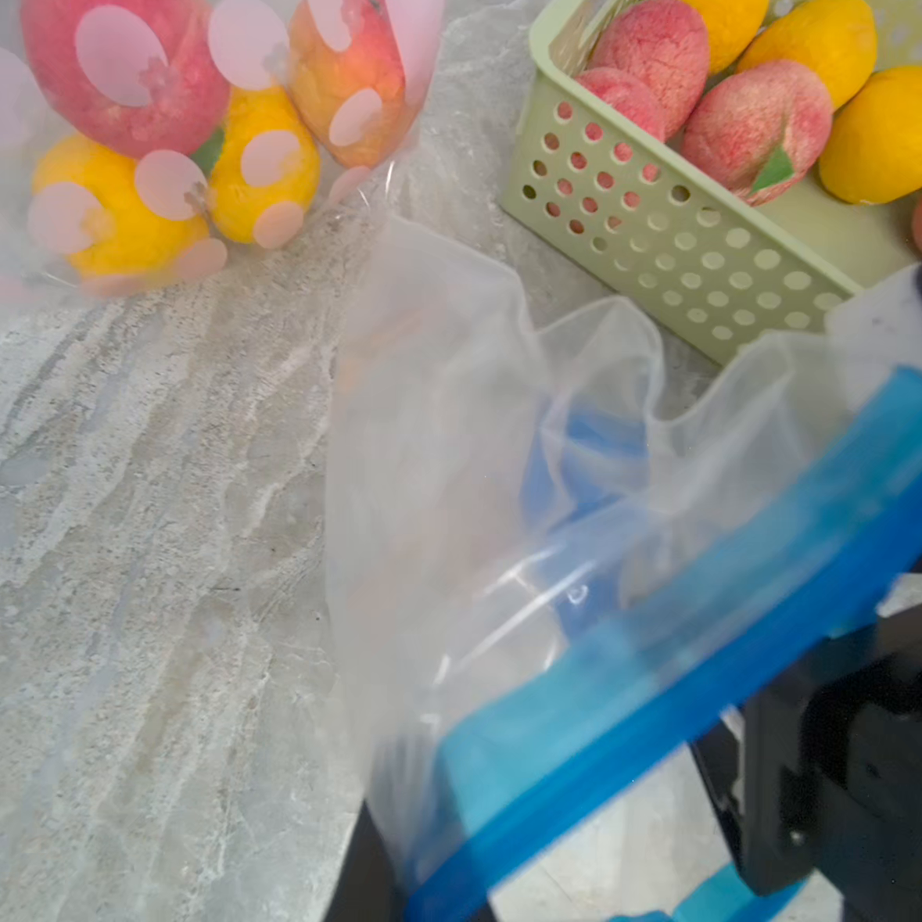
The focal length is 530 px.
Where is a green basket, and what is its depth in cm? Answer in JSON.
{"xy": [731, 271], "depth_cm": 23.7}
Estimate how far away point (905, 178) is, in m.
0.291
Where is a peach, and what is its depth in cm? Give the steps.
Pixel: (762, 122)
Edge pixels: (713, 89), (814, 161)
Size in the image = sqrt((814 - 713)^2 + (161 - 89)^2) = 124 px
True size: about 6.1 cm
Distance = focal length * true size / size in the image = 530 * 6.1 / 124 = 26.1 cm
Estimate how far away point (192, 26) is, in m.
0.155
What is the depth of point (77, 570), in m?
0.216
